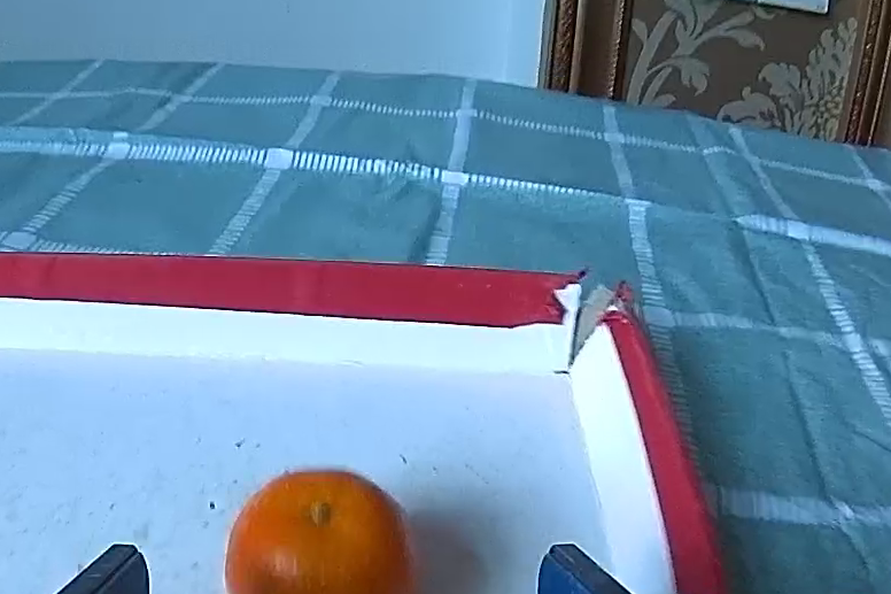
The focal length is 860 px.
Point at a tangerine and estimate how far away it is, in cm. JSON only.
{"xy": [320, 576], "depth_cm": 17.2}
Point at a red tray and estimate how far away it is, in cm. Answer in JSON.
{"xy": [171, 286], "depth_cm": 26.9}
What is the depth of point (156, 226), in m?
0.365
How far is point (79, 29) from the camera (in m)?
0.750
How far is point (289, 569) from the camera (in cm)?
17.2
